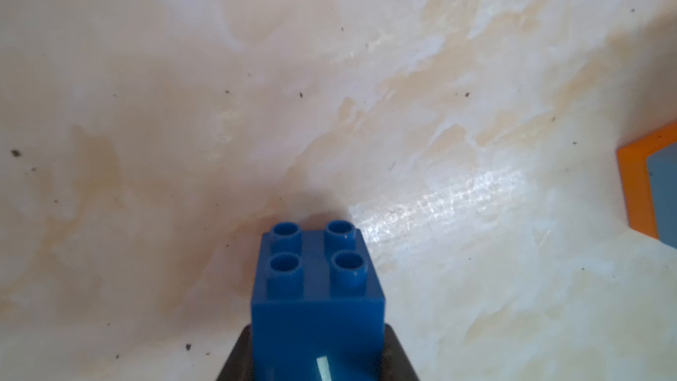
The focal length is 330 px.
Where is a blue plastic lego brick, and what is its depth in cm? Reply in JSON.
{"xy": [316, 306], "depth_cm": 7.6}
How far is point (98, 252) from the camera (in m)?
0.104
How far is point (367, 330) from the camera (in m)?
0.078
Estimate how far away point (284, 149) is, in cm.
10.4
